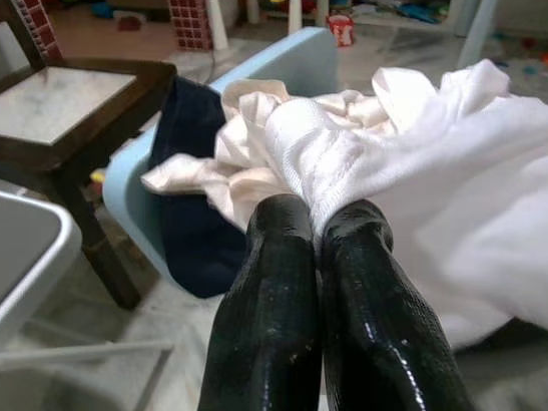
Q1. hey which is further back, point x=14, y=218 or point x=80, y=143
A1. Point x=80, y=143.

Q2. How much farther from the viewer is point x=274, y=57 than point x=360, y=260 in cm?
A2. 38.3 cm.

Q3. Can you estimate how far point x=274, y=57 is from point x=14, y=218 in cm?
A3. 46.4 cm.

